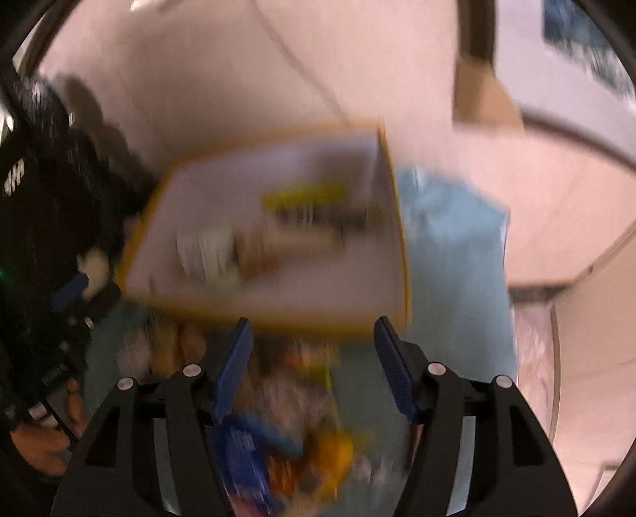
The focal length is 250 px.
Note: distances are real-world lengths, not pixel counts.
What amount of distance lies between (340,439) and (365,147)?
32.9cm

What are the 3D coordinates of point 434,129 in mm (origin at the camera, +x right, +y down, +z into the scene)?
(167, -183, 278)

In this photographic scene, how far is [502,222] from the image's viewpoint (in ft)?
0.899

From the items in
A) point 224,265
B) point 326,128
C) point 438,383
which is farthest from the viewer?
point 224,265

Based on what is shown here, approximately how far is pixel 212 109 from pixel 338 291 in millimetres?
317

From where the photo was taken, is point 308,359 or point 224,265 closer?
point 308,359

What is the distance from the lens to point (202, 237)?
0.304 metres

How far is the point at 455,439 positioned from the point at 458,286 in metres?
0.264

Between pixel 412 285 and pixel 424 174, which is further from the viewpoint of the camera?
pixel 424 174

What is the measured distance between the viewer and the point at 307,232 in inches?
12.60

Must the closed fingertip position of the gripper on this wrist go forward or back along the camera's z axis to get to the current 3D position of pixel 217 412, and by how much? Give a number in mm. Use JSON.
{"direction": "back", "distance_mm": 70}

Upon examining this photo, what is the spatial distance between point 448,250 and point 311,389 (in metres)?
0.238

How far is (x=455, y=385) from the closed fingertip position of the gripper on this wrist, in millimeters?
81

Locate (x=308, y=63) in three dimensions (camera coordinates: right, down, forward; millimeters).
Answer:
(-8, -235, 223)

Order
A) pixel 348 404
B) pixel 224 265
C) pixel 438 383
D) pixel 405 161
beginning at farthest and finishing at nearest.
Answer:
1. pixel 405 161
2. pixel 224 265
3. pixel 348 404
4. pixel 438 383

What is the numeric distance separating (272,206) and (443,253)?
258mm

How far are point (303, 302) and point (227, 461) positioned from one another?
0.672 feet

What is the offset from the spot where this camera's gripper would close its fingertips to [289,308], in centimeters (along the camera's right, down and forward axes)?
(-3.2, 2.1, 16.4)

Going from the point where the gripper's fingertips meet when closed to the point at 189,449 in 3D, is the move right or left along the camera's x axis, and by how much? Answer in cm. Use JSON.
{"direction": "left", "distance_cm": 3.1}

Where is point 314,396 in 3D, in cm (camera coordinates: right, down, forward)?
(-0.1, 13.7, 21.9)

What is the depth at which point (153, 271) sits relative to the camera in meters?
0.292

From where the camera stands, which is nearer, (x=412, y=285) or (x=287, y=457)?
(x=287, y=457)

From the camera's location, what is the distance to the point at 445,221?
295mm

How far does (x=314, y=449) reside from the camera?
0.599 feet

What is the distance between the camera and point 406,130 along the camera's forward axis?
11.47 inches

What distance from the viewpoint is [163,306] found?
19.9 centimetres

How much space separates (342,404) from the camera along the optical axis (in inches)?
9.24
